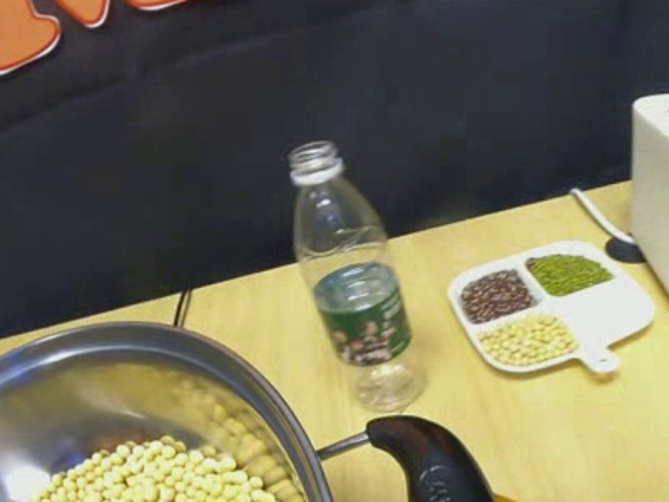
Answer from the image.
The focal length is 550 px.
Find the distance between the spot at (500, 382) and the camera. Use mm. The camera is 380 millimeters from the spot at (500, 382).
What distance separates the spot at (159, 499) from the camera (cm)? It's about 20.0 centimeters away.
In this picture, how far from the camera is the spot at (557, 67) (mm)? Close to 559 millimeters.
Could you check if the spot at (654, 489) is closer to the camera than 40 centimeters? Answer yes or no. Yes.
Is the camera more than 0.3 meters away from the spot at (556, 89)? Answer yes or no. Yes.
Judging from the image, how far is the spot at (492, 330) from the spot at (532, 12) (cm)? It comes to 41.2 centimeters.
